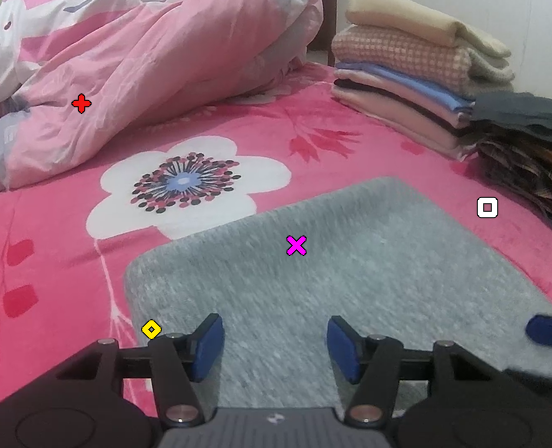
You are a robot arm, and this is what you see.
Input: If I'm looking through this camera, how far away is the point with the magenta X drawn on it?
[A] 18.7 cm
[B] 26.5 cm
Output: [A]
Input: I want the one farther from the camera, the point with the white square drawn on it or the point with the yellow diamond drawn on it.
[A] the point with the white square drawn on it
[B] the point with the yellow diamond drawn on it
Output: [A]
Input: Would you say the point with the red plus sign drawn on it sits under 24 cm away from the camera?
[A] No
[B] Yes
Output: [A]
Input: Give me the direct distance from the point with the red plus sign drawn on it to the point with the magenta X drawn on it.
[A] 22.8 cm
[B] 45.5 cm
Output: [B]
